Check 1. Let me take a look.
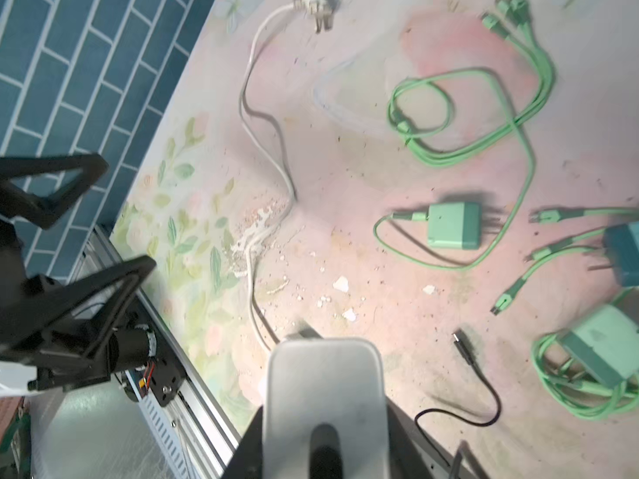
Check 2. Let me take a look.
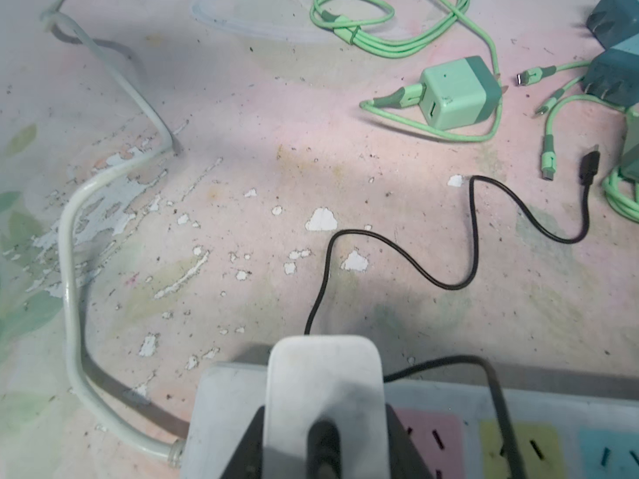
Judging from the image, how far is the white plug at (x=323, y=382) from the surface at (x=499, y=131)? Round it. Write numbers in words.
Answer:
Twenty-four centimetres.
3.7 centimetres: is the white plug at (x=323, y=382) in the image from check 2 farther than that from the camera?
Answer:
Yes.
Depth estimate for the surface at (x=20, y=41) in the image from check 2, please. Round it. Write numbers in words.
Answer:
Twenty-eight centimetres.
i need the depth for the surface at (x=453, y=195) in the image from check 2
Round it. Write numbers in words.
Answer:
Twenty-one centimetres.
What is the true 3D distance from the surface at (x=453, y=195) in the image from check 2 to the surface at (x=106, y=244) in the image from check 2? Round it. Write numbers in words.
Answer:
Twenty-four centimetres.
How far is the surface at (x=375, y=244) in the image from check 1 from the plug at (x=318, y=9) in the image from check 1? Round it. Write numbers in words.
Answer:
Thirty centimetres.
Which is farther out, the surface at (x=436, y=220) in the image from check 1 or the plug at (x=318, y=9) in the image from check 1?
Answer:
The plug at (x=318, y=9) in the image from check 1.
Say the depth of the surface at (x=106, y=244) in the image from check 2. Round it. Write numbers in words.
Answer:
Twenty centimetres.
